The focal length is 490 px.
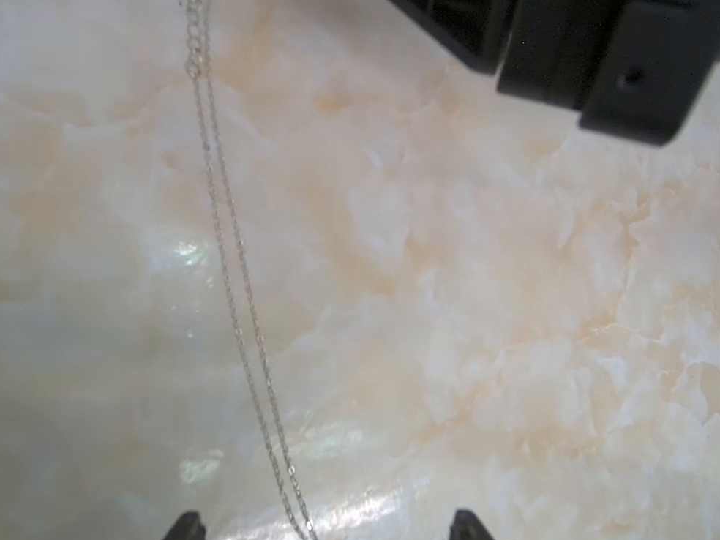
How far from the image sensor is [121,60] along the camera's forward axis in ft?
0.41

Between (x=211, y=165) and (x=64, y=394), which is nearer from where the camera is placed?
(x=64, y=394)

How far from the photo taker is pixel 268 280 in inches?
5.64

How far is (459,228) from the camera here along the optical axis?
0.19 meters

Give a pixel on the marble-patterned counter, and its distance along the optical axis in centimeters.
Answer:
(585, 330), 22.3 centimeters

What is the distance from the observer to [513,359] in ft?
0.64

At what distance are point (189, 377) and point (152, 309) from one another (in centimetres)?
1.9

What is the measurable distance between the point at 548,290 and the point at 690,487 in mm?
133

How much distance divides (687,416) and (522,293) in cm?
13.0

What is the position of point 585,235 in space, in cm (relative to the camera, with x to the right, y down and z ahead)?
(10.0, -1.5, 22.8)

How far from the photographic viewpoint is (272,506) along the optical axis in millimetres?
138

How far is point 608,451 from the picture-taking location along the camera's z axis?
22.3cm

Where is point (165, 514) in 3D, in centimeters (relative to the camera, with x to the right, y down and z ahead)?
(-5.0, 5.8, 12.2)

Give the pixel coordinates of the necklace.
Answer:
(243, 321)

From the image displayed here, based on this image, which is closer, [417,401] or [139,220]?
[139,220]

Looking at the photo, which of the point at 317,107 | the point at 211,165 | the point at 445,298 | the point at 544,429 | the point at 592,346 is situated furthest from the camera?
the point at 592,346

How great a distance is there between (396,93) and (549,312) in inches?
4.15

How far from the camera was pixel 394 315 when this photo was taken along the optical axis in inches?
6.57

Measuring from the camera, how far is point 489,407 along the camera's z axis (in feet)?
0.61
